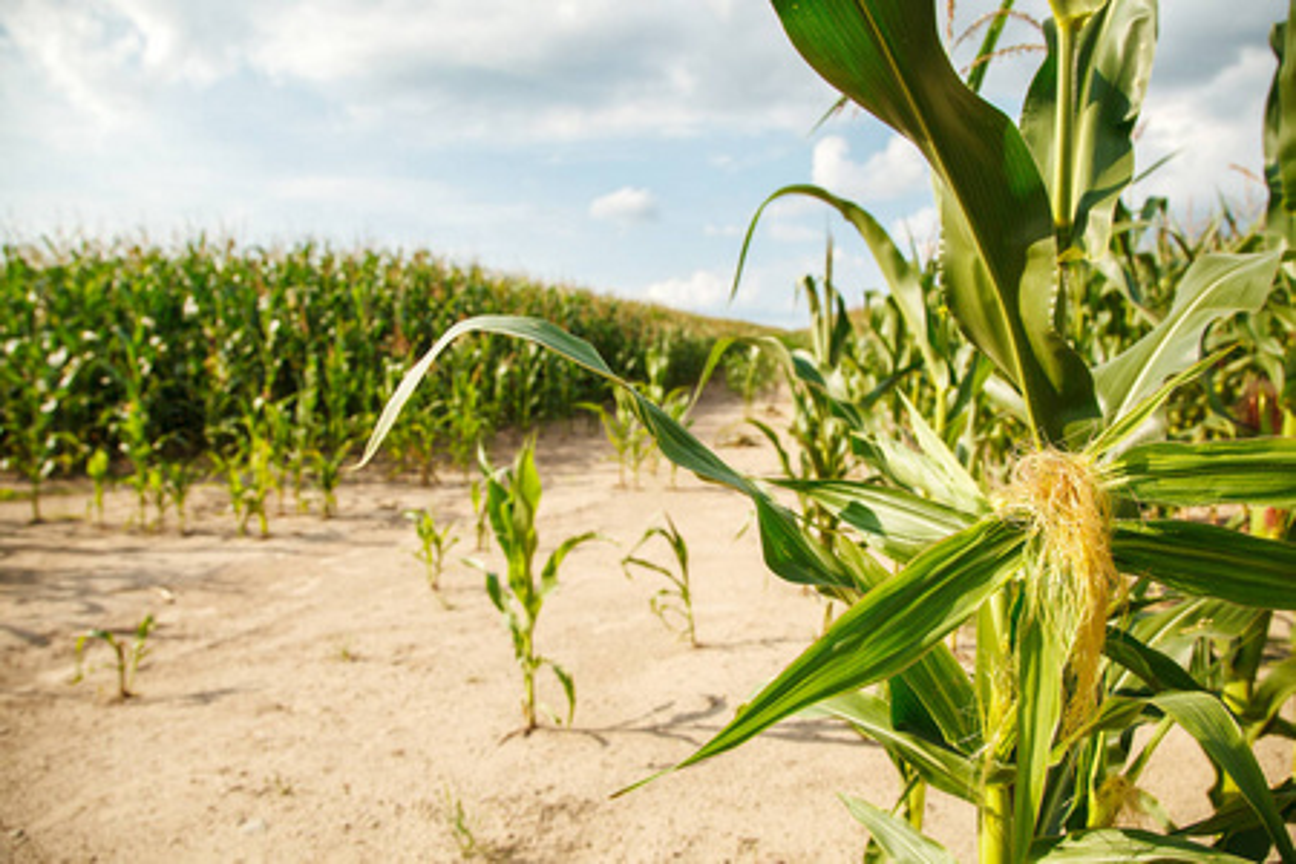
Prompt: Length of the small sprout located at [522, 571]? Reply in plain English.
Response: From one end to the other, the small sprout located at [522, 571] is roughly 0.507 metres.

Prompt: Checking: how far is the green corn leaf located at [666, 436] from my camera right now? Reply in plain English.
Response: From the lens, the green corn leaf located at [666, 436] is about 0.709 metres away.

